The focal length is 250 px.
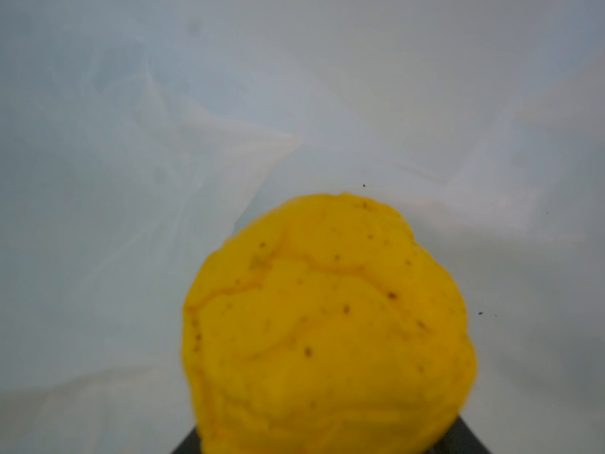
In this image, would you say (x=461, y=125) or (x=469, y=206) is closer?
(x=469, y=206)

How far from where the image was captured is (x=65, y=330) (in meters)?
0.23

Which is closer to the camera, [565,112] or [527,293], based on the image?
[527,293]

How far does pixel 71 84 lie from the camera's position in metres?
0.38

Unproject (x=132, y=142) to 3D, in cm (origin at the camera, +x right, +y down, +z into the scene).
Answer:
(-20.4, -9.8, 32.4)

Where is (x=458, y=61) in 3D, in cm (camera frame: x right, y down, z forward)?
(17.4, -17.4, 26.3)

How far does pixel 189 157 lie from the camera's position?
0.949ft

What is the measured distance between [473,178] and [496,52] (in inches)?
6.75

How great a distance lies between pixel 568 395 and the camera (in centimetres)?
13.2

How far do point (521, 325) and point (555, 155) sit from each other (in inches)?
5.58

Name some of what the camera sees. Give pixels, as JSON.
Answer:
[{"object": "yellow fruit", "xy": [329, 322]}]

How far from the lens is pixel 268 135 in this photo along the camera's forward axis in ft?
0.91

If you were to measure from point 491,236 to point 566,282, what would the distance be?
0.163 ft

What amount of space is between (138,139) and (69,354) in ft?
0.73

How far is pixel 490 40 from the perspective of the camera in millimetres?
268

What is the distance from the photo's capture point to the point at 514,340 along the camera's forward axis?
0.489 feet

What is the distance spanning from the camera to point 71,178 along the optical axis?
318 mm

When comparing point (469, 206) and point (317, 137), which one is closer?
point (469, 206)
